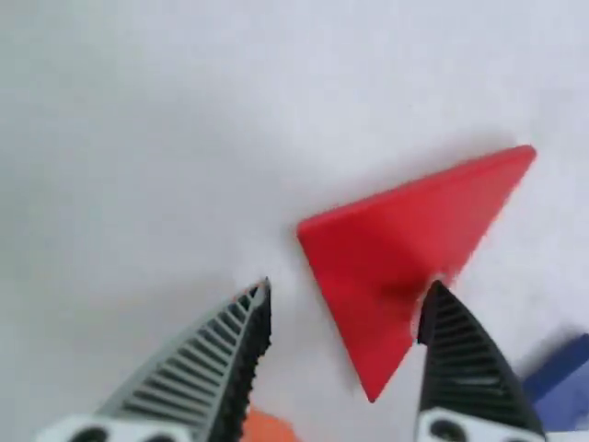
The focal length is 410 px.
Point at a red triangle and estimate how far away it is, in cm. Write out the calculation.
Location: (375, 250)
Endpoints: (347, 205), (454, 276)
Span in the image = sqrt((454 - 347)^2 + (276 - 205)^2) = 128 px
Real span ≈ 4.1 cm
Depth = focal length * real span / span in the image = 410 * 4.1 / 128 = 13.1 cm
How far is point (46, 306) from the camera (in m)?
0.147
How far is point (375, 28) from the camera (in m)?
0.113
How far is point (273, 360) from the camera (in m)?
0.152
